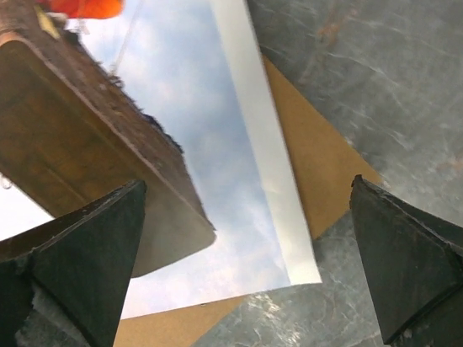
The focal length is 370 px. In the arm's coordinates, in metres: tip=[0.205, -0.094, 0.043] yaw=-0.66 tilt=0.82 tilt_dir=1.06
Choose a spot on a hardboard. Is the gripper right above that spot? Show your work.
Hardboard: pixel (327, 163)
Where the gripper would land: (257, 174)
Offset right in the picture ≈ 0.034 m
Offset up in the picture ≈ 0.006 m
Picture right, in the arm's axes = (cos(yaw), sin(yaw)) = (cos(-0.66), sin(-0.66)) = (0.790, -0.613)
Picture up, in the arm's axes = (-sin(yaw), cos(yaw)) = (0.613, 0.790)
Move = offset right × picture right + offset up × picture up = 0.034 × (0.790, -0.613) + 0.006 × (0.613, 0.790) = (0.031, -0.016) m
Target = tip + move = (0.205, -0.094) + (0.031, -0.016) = (0.236, -0.110) m
Length of the move = √(0.031² + (-0.016)²) = 0.035 m
Lined up (within 0.02 m)? 0.035 ≥ 0.02, so no
